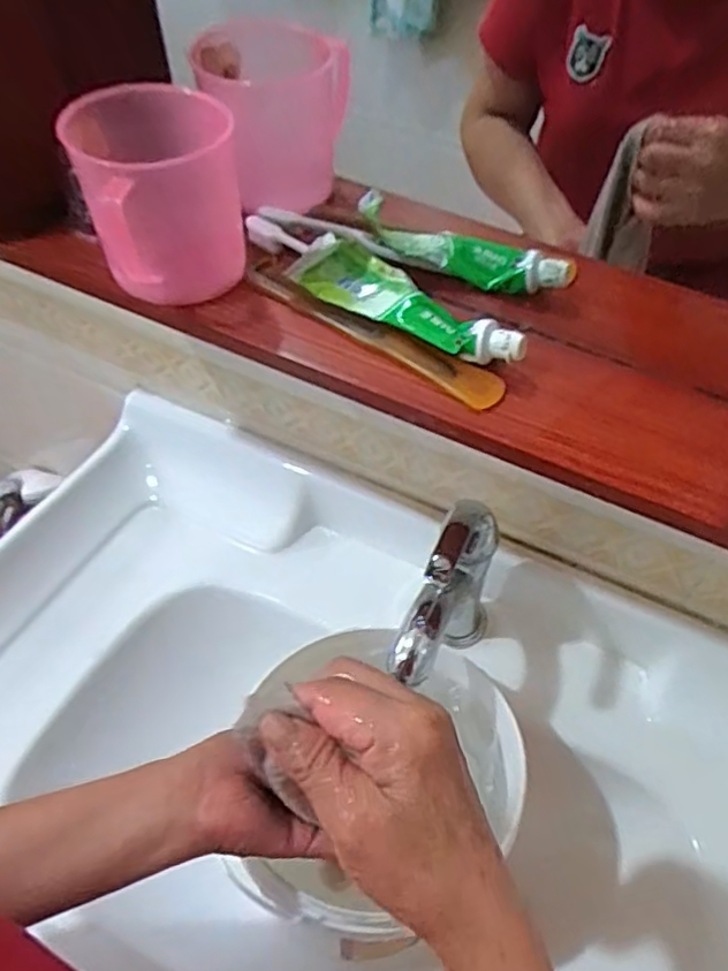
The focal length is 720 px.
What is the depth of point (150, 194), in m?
0.38
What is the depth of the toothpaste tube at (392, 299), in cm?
44.4
